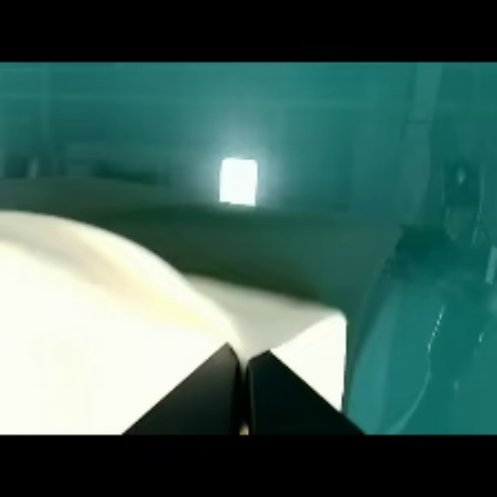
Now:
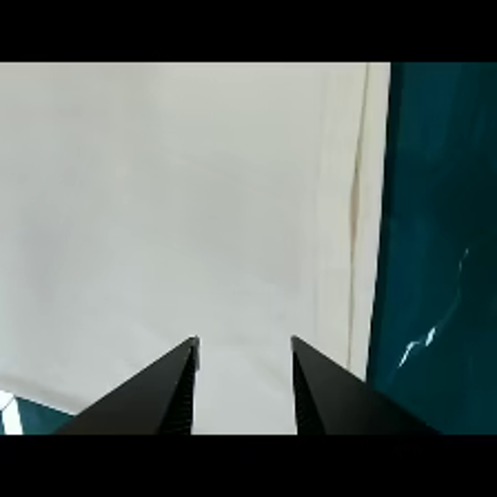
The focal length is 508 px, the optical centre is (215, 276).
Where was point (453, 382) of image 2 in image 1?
out of view
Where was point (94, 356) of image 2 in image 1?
out of view
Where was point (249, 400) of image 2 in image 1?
out of view
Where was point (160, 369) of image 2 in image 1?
on the gripper
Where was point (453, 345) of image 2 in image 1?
out of view
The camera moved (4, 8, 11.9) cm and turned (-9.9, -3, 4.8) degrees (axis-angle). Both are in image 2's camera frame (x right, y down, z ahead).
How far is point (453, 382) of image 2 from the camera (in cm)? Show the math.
Same point in image 1: out of view, so can't triangulate
Depth by eye ≈ 29.6 cm
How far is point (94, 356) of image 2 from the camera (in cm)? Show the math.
Same point in image 1: out of view, so can't triangulate
Depth by eye ≈ 40.3 cm
